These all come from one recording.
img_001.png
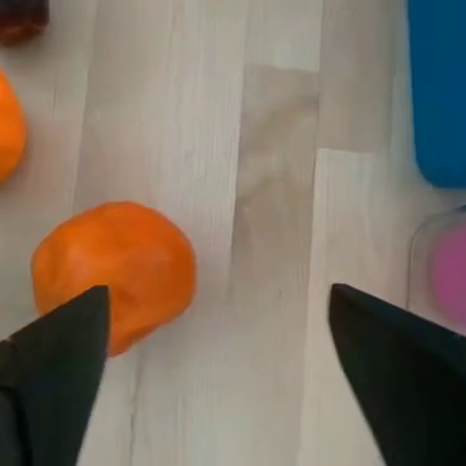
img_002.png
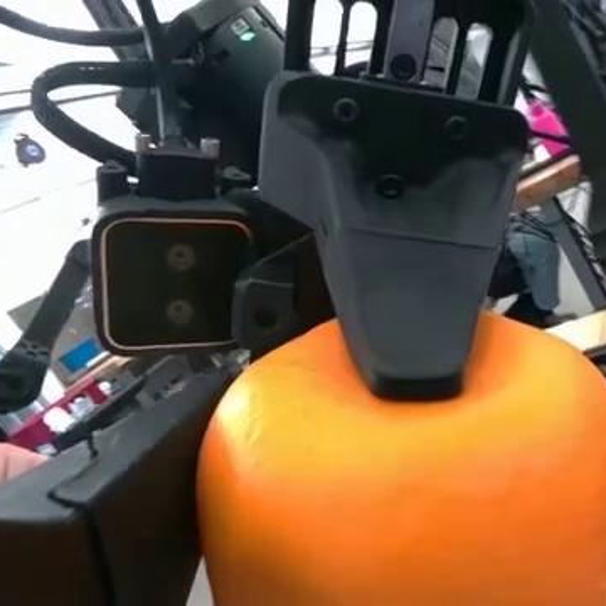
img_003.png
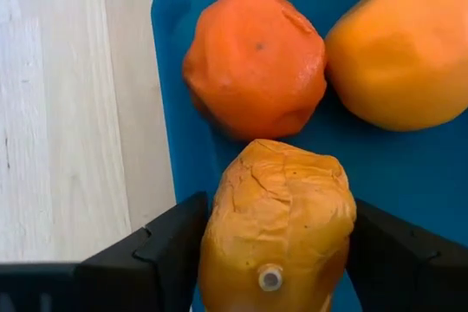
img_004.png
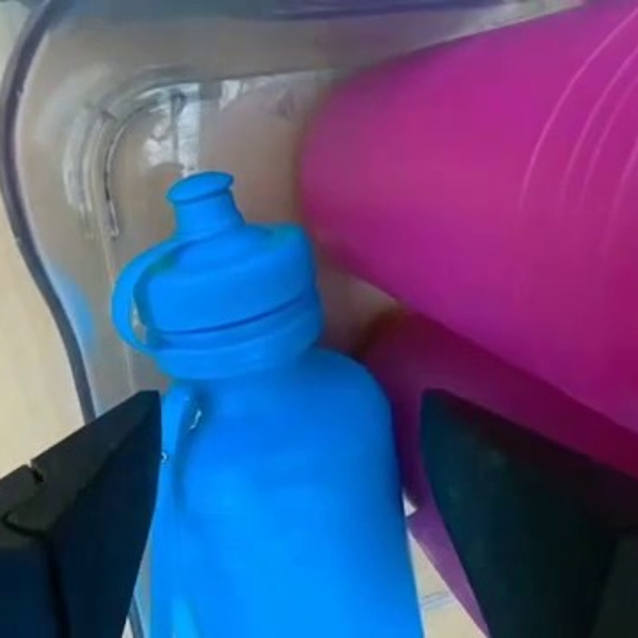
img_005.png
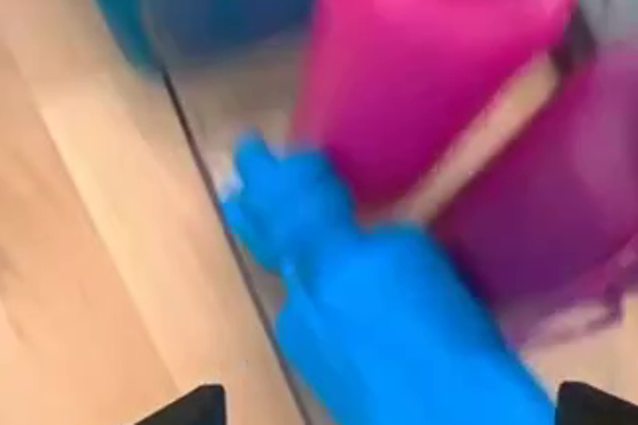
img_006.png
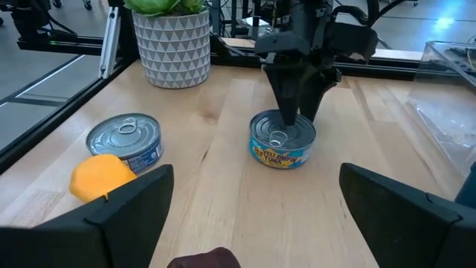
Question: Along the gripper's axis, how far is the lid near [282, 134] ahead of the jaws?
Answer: Ignoring sideways offset, the lid near [282, 134] is ahead of the fingertips along the approach axis by 0.183 m.

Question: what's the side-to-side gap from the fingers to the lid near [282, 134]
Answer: The side offset from the fingertips to the lid near [282, 134] works out to 0.046 m to the right.

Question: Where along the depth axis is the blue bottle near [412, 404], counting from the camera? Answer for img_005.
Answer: The distance between the lens and the blue bottle near [412, 404] is 0.222 m.

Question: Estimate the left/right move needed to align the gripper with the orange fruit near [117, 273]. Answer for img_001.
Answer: The left/right displacement of the orange fruit near [117, 273] relative to the tool tip is 0.038 m to the left.

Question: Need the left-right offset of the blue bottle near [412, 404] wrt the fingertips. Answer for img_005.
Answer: To line the gripper up with the blue bottle near [412, 404], it needs to move 0.015 m to the right.

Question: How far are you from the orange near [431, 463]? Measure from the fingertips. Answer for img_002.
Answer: The orange near [431, 463] lies roughly 0.038 m from the fingertips.

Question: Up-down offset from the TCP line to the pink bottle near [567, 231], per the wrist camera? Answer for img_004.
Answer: The up/down offset of the pink bottle near [567, 231] from the tool axis, in the end effector's frame, is 0.039 m up.

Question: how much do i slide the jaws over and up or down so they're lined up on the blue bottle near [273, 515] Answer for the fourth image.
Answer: The horizontal and vertical correction to target the blue bottle near [273, 515] is 0.005 m to the left and 0.020 m down.

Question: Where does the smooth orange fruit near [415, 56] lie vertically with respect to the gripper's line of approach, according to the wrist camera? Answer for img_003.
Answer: The gripper's vertical error to the smooth orange fruit near [415, 56], expressed in its own frame, is 0.053 m up.

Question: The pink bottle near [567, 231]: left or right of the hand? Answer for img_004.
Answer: Aligning the TCP with the pink bottle near [567, 231] requires a shift to the right.

